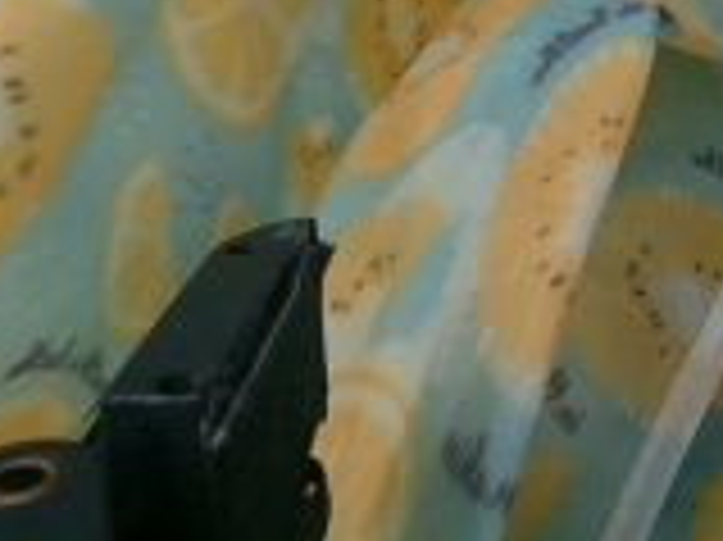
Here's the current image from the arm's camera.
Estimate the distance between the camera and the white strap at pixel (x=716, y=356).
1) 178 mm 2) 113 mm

1

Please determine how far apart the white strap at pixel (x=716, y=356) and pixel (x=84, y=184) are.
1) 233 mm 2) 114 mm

2

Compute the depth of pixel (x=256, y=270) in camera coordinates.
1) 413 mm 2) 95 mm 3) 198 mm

2

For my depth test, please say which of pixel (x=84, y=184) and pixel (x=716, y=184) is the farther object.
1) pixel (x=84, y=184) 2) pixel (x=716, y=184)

2

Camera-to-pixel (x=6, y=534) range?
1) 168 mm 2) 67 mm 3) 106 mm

2

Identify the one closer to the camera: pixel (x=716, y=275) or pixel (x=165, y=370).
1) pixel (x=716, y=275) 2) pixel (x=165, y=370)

2

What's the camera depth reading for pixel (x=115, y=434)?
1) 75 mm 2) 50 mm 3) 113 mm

1

